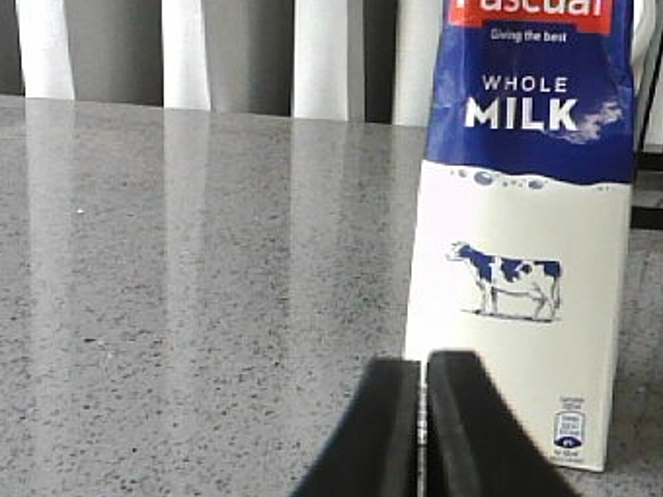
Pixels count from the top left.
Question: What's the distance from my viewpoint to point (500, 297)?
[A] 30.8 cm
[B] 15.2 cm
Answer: A

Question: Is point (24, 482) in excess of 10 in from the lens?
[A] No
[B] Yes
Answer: B

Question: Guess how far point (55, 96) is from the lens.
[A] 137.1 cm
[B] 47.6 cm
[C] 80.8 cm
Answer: C

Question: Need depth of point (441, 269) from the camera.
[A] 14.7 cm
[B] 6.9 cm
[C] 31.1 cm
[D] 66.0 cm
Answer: C

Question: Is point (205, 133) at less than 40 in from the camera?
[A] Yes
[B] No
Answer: A

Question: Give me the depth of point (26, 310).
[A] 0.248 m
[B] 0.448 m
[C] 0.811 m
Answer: B

